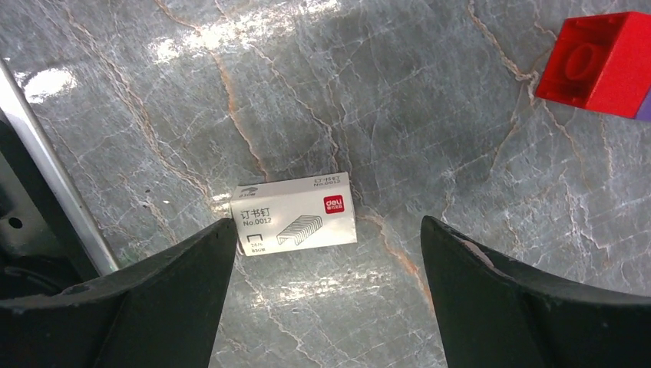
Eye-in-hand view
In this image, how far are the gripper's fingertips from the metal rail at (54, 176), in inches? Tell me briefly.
5.3 inches from the fingertips.
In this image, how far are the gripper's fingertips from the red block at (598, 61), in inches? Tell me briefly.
4.7 inches from the fingertips.
